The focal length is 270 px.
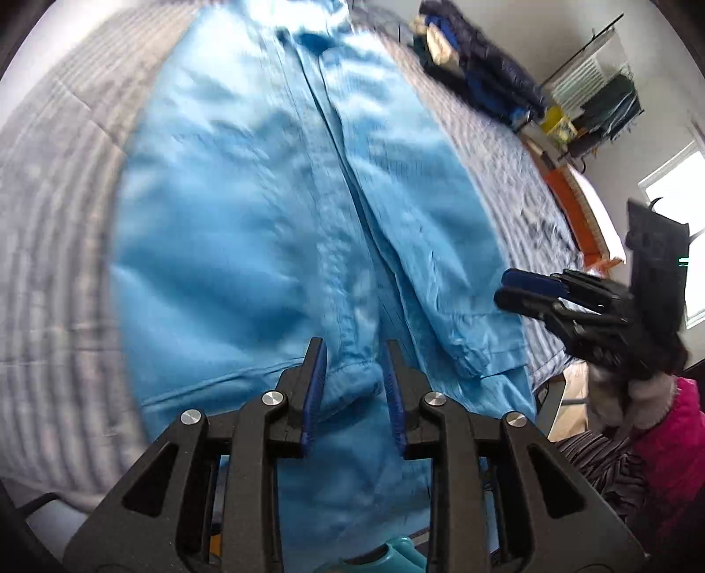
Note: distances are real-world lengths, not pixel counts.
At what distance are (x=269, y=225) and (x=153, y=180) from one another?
0.084 m

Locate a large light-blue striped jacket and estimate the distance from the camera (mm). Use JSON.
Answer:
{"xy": [273, 212], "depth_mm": 161}

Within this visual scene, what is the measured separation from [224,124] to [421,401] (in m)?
0.217

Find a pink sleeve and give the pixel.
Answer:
[674, 445]

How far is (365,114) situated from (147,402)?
0.293 metres

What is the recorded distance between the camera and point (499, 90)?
0.387 m

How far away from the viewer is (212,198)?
14.3cm

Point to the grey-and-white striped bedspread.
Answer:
(53, 247)

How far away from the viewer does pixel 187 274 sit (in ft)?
0.399

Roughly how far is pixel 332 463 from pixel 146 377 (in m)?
0.103

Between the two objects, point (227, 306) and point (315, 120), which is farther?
point (315, 120)

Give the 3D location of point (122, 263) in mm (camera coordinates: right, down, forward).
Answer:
(-122, -9, 106)

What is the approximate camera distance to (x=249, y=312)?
0.430 feet

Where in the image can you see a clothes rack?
(608, 102)

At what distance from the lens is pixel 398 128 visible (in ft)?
0.819

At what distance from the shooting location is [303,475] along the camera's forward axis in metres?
0.110

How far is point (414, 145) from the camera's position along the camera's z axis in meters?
0.242

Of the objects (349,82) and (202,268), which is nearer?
(202,268)

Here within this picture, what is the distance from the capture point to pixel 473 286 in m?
0.205

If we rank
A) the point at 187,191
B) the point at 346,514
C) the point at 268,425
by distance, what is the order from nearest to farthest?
the point at 268,425 < the point at 346,514 < the point at 187,191

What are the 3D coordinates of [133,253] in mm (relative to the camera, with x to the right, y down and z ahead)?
(-117, -14, 110)
